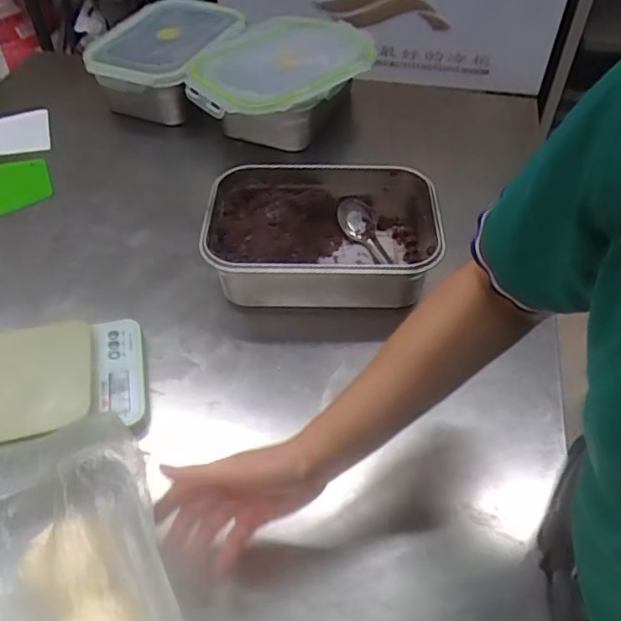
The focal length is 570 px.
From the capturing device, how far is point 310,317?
717 mm

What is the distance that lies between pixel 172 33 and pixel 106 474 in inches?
38.95

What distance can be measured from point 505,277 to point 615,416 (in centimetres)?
11.8

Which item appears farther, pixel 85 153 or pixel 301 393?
pixel 85 153

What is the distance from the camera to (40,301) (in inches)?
28.75

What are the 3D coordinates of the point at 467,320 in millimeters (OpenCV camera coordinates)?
(124, 8, 447)

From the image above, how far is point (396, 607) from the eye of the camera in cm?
48.7

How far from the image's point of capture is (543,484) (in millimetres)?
611

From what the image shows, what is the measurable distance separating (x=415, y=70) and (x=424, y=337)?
1919 millimetres

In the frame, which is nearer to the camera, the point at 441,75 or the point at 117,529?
the point at 117,529

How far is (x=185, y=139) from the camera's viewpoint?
1.00 meters

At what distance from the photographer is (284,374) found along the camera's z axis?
0.65 meters

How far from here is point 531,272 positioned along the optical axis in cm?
34.1

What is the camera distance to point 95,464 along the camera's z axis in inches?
17.87

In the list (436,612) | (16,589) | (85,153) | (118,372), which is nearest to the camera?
(16,589)

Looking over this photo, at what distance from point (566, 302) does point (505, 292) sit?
4.1cm

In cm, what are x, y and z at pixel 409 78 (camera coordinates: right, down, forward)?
(38.2, -89.2, 218.5)

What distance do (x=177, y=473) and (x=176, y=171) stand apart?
2.403 ft

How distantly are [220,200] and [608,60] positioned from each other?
166.2cm

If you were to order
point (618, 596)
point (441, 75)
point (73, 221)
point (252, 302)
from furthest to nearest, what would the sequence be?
point (441, 75), point (73, 221), point (252, 302), point (618, 596)

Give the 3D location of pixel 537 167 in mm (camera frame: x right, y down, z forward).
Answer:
(130, -82, 326)

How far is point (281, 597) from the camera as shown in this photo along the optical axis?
1.604 ft

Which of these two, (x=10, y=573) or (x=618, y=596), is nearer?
(x=618, y=596)
